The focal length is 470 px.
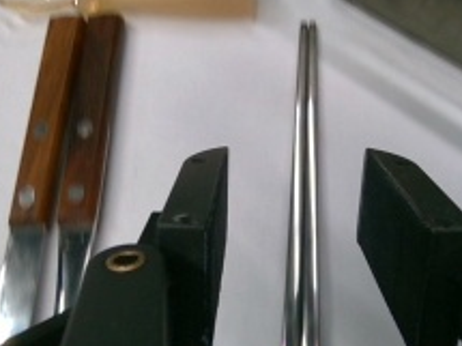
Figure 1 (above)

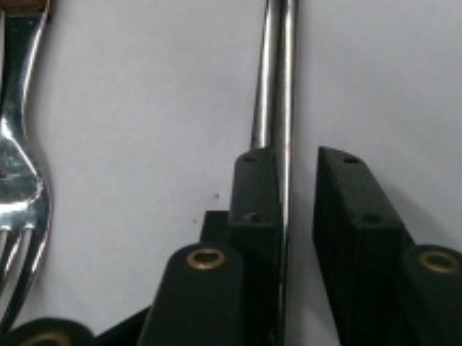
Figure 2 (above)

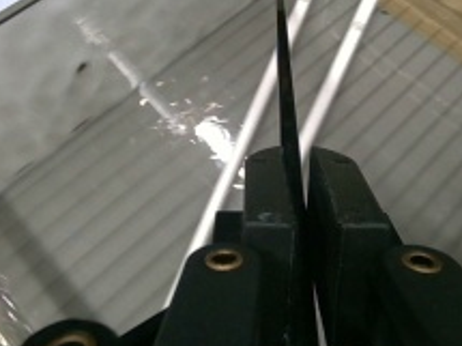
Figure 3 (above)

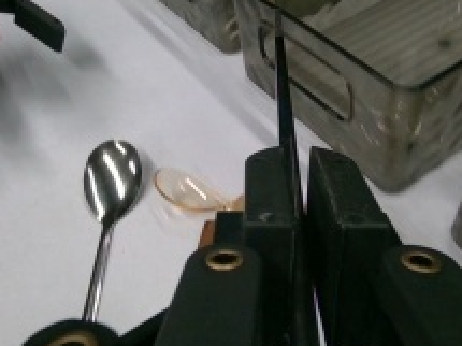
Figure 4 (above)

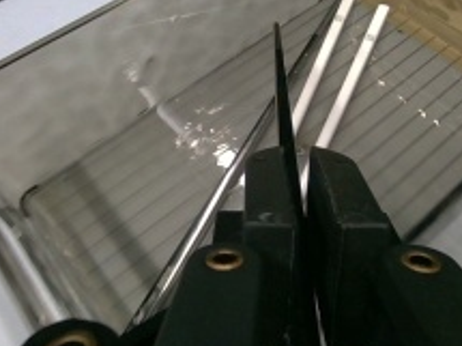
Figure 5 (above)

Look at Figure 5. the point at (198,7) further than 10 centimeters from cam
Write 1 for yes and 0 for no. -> 1
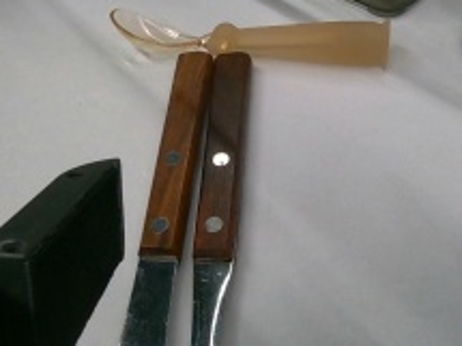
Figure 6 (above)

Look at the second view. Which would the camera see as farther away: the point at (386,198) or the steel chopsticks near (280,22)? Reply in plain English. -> That's the steel chopsticks near (280,22).
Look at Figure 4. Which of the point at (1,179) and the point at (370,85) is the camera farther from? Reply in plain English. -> The point at (1,179) sits farther back.
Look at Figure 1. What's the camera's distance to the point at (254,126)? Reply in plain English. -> Approximately 17.8 centimeters.
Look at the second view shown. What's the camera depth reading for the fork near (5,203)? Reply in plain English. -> The camera is 12.2 centimeters from the fork near (5,203).
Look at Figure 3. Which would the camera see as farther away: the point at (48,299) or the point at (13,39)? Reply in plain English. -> The point at (48,299) is farther.
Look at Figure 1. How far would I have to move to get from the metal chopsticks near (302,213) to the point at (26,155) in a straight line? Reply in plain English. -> The distance is about 10.2 centimeters.
